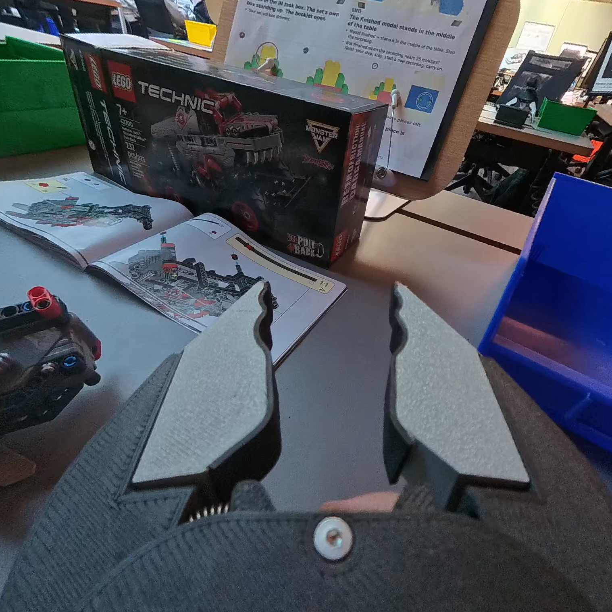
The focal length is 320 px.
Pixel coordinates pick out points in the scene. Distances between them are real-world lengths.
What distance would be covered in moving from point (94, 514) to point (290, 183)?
28.8 centimetres

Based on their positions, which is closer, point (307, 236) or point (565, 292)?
point (307, 236)

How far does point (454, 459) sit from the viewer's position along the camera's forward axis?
6.2 cm

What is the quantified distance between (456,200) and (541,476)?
579 millimetres

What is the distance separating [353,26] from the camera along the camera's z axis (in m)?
0.373

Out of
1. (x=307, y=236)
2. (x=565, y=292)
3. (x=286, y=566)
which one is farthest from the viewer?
(x=565, y=292)

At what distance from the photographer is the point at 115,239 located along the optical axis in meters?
0.318

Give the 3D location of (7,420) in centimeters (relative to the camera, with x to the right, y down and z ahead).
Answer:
(-13.6, 5.3, 16.1)

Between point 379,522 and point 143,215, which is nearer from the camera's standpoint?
point 379,522

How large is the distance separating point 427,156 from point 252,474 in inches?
15.09

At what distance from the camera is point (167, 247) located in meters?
0.309

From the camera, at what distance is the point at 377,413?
20.9 centimetres

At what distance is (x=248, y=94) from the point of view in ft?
0.919

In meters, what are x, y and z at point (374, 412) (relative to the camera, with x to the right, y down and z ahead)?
(0.047, 0.070, 0.209)

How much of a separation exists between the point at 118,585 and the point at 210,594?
1.3cm

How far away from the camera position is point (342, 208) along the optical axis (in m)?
0.303

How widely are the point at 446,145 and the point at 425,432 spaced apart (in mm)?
376

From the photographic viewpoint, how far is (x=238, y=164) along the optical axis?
0.320 metres

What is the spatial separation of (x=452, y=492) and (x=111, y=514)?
62 millimetres

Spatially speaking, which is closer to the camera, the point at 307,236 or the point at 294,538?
the point at 294,538

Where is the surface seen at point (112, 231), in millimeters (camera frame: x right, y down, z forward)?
(-177, -69, 321)

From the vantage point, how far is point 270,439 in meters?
0.073

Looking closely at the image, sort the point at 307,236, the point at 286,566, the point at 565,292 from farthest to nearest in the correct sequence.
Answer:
1. the point at 565,292
2. the point at 307,236
3. the point at 286,566
